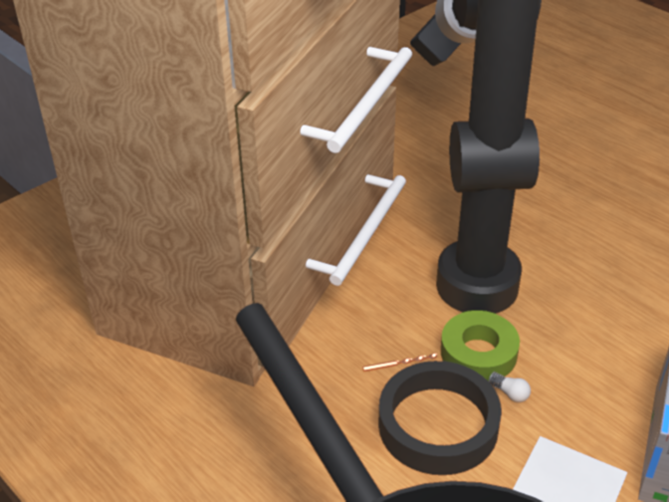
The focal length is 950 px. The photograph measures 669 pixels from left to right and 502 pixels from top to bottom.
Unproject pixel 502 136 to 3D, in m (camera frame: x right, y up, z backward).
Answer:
(0.133, 0.090, -0.752)

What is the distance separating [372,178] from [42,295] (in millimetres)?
323

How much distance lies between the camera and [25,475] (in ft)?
2.421

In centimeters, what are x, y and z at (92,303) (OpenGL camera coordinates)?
(-20.6, -4.5, -82.3)

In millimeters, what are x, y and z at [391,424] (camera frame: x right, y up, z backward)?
(44, -135, -739)

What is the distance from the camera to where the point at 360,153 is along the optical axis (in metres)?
0.865

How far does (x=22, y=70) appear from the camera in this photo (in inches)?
78.45

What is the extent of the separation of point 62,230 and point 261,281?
12.30 inches

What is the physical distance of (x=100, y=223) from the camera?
2.466 feet

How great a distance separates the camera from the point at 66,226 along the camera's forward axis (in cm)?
96.5

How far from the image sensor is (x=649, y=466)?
683 millimetres

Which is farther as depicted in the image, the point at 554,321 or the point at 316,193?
the point at 554,321

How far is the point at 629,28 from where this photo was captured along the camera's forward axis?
4.181 ft

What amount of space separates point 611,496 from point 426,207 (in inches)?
14.74

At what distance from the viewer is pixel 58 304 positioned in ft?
2.888

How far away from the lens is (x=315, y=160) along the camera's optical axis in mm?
763

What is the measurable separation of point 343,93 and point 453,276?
7.62 inches

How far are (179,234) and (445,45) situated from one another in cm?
35.8

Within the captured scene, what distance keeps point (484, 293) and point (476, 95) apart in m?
0.187
